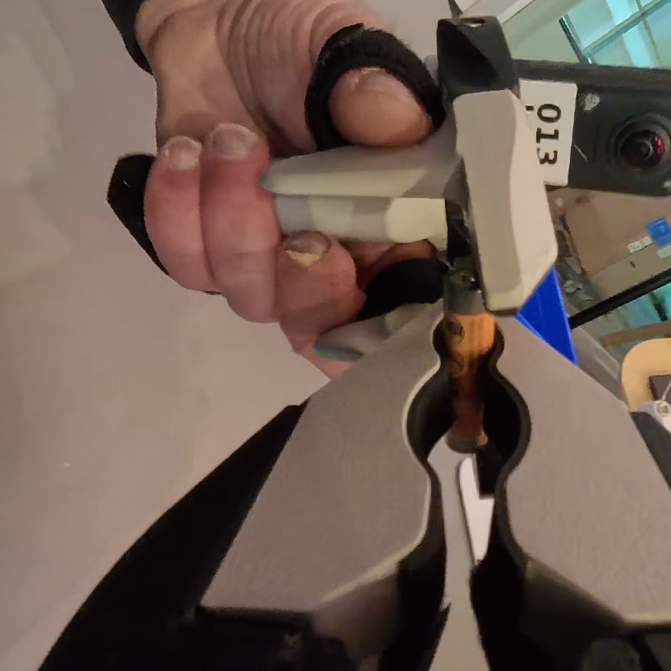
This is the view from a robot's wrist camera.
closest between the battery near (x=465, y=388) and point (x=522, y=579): Point (x=522, y=579)
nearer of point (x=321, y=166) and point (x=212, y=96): Point (x=321, y=166)
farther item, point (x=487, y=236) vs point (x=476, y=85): Point (x=476, y=85)
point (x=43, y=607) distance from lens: 23.1 cm
